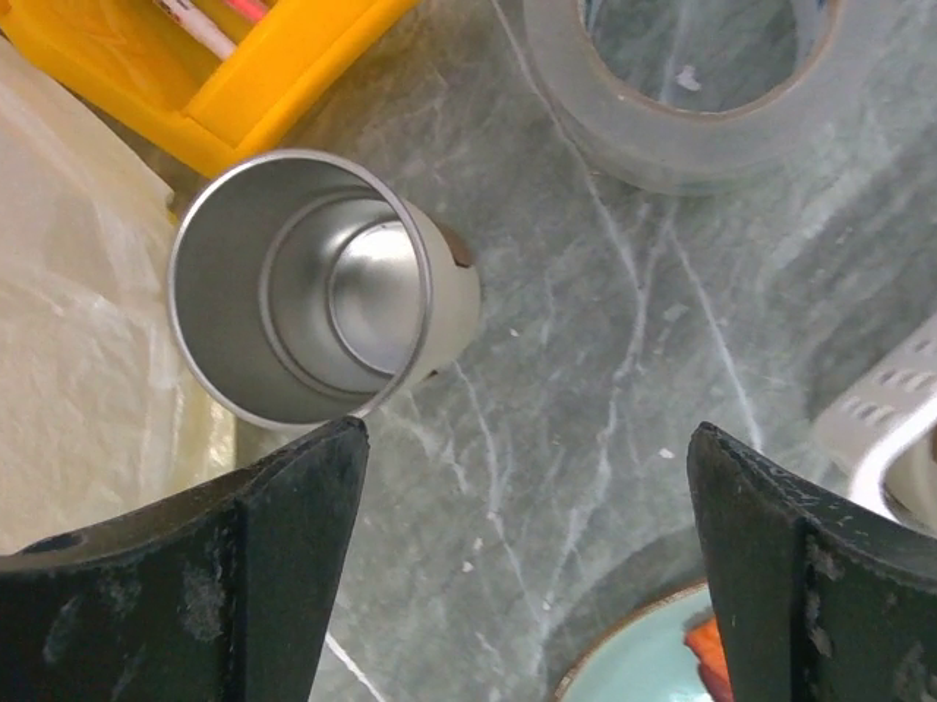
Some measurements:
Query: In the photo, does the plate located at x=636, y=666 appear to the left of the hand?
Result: No
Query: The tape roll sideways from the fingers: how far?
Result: 46 millimeters to the right
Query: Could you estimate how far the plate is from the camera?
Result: 238 millimeters
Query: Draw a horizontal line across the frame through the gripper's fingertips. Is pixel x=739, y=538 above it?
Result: No
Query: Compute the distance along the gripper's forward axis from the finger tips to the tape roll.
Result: 89 millimeters
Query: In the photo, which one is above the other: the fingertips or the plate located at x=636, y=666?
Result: The fingertips
